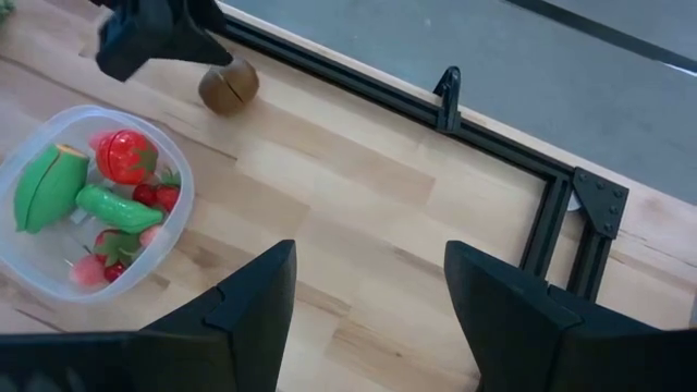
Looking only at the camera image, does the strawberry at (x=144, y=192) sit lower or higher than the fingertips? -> higher
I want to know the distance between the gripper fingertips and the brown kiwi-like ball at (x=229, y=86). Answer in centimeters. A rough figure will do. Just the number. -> 32
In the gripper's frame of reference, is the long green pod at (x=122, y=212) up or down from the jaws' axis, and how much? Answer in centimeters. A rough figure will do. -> down 7
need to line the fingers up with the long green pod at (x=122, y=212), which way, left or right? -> left
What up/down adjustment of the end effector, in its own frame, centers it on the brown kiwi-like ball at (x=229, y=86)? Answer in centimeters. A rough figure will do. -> up 3
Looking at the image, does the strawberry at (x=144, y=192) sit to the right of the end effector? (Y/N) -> N
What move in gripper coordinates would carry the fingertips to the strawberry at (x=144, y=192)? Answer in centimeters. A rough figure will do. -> left 21, down 6, forward 23
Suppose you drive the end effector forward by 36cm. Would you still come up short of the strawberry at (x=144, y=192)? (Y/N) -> N
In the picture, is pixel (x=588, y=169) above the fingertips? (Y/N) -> Y
